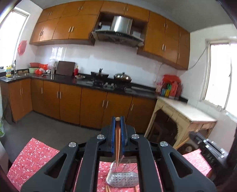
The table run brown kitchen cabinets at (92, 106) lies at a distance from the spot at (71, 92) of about 36 cm.
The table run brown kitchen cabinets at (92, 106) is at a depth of 129 cm.
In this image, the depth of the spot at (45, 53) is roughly 145 cm.
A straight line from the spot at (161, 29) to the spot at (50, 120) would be 260 cm long.
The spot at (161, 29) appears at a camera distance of 121 cm.
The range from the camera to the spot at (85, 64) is 163 cm.
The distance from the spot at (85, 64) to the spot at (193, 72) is 215 cm.
